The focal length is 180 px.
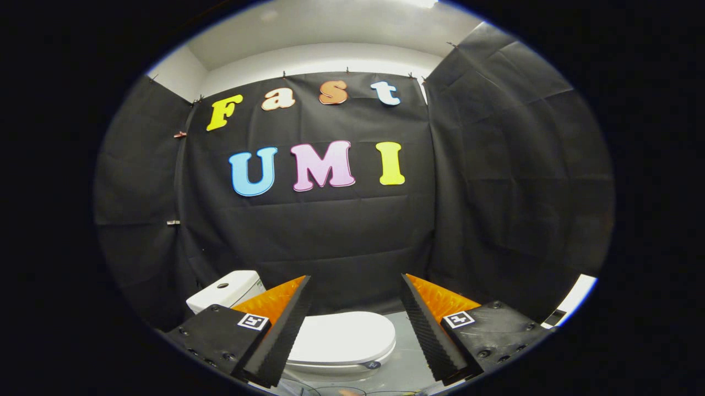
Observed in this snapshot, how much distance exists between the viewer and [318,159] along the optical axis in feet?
3.451

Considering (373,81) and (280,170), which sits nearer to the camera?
(280,170)

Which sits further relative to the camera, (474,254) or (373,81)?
(373,81)

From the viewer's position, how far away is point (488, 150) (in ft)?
2.491

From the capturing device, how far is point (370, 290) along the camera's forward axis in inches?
41.45

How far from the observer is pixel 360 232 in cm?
104.2

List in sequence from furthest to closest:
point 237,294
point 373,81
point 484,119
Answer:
point 373,81 → point 484,119 → point 237,294

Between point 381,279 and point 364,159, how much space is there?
880mm

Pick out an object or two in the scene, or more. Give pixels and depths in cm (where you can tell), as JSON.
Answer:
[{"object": "pale grey floor", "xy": [407, 352]}, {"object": "white boxy ceramic cistern", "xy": [224, 291], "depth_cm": 39.4}]

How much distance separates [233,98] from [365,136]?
125.8 centimetres

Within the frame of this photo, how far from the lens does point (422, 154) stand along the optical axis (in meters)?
1.185

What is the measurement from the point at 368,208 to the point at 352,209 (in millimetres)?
92

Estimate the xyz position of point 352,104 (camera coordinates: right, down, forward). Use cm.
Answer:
(-4.4, -88.5, 117.8)

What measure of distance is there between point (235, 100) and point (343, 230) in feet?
4.992

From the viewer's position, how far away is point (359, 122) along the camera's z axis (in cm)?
115.0

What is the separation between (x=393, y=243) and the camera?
42.59 inches

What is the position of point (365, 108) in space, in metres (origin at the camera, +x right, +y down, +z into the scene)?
(0.060, -0.841, 1.188)

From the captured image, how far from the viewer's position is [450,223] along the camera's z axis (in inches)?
40.28
